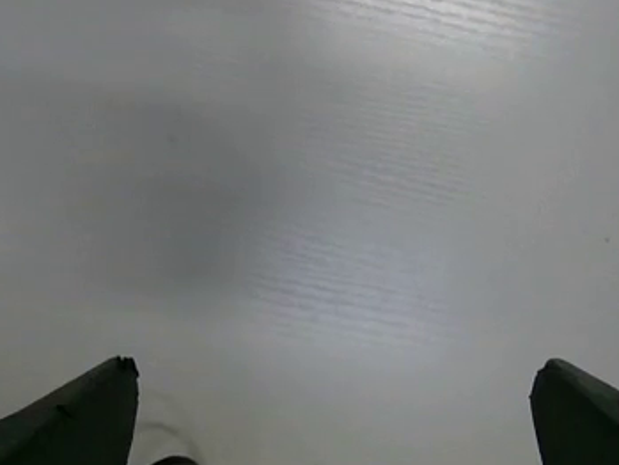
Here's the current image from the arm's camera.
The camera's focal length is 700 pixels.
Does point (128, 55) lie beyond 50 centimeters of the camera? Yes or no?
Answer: No
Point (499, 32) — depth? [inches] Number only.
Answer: 11.2
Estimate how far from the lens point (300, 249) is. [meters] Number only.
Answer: 0.312
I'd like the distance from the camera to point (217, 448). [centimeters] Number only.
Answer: 34.5
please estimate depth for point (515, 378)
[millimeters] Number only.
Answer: 339
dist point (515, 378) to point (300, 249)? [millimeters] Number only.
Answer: 127
